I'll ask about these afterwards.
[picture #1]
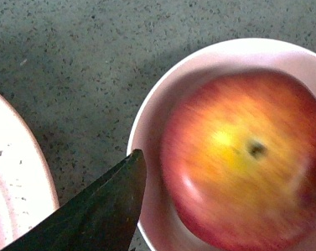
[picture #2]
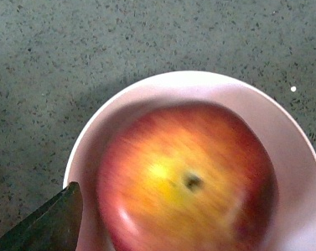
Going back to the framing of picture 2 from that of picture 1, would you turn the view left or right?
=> Right.
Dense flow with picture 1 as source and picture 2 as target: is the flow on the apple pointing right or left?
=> Left.
